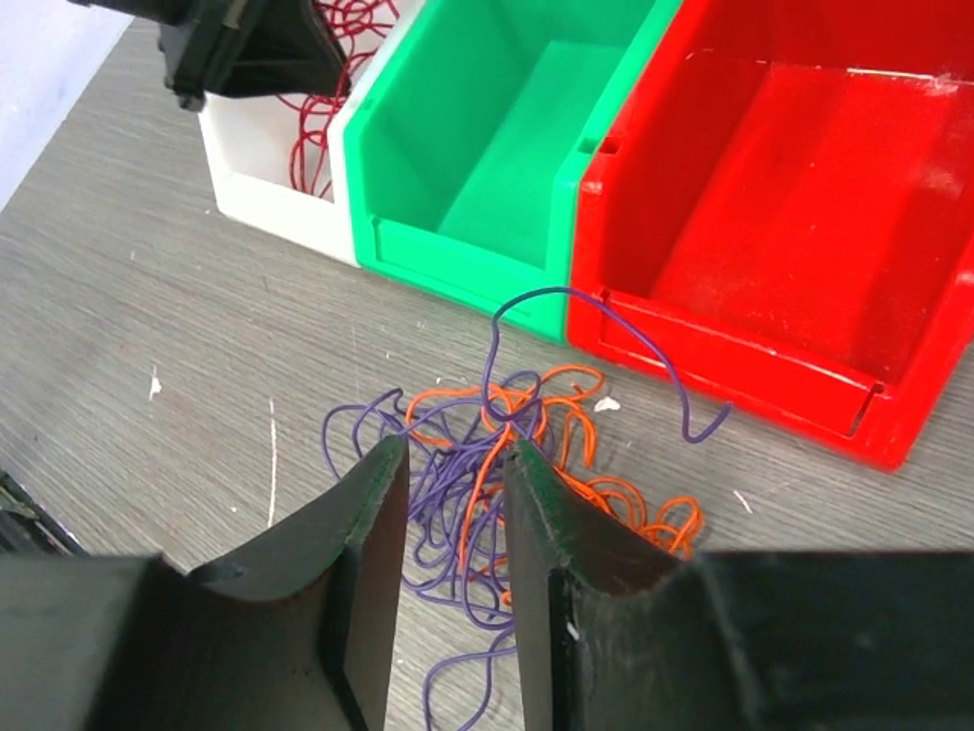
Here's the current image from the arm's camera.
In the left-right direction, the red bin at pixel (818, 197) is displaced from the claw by 5.8 inches to the right.
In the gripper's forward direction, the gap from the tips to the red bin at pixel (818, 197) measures 5.7 inches.
